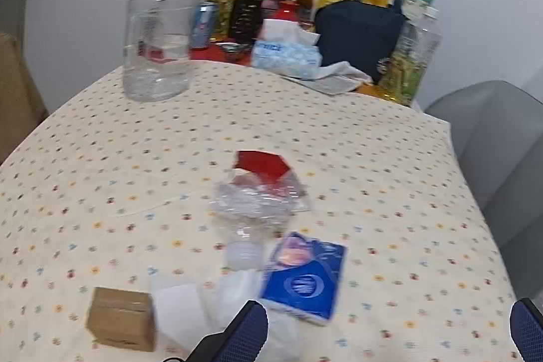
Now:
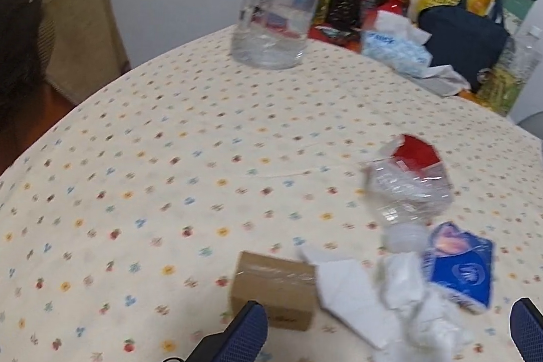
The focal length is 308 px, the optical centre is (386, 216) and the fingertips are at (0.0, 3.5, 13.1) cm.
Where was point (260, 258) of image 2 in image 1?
[111, 292]
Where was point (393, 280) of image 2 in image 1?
[221, 300]
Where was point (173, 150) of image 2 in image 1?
[64, 200]
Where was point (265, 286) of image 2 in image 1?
[108, 316]
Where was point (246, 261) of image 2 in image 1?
[99, 296]
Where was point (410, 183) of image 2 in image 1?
[243, 201]
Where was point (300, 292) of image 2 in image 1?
[133, 319]
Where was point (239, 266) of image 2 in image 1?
[93, 301]
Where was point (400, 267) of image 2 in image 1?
[231, 286]
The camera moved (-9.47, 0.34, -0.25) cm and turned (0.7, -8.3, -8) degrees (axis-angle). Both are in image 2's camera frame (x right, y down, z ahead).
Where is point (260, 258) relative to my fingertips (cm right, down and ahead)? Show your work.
Same point in image 1: (111, 292)
Lens distortion: too large to triangulate
Depth ≈ 15.7 cm
Right of the camera ≈ -6.9 cm
Down from the camera ≈ 2.3 cm
From the fingertips = (right, down, depth) - fingertips = (-6.9, 2.3, 15.7) - (0.0, 3.5, 13.1) = (-6.9, -1.2, 2.6) cm
Between the fingers? no
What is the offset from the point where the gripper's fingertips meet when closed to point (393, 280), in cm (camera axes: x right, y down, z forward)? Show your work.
Same point in image 1: (221, 300)
Lens distortion: too large to triangulate
Depth ≈ 19.5 cm
Right of the camera = (x - centre x) · depth / focal length = (393 - 386) · 19.5 / 308 = 0.4 cm
Down from the camera = (y - centre y) · depth / focal length = (280 - 216) · 19.5 / 308 = 4.1 cm
From the fingertips = (right, down, depth) - fingertips = (0.4, 4.1, 19.5) - (0.0, 3.5, 13.1) = (0.4, 0.6, 6.4) cm
Between the fingers? no
